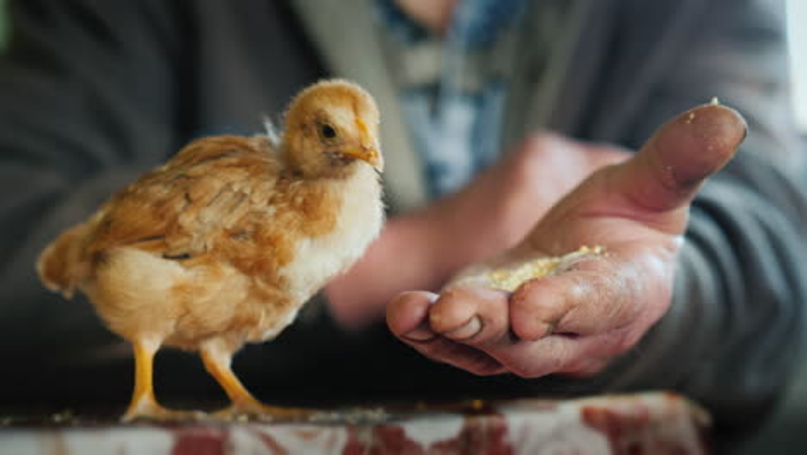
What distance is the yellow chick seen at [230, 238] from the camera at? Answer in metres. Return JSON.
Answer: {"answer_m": 0.380}
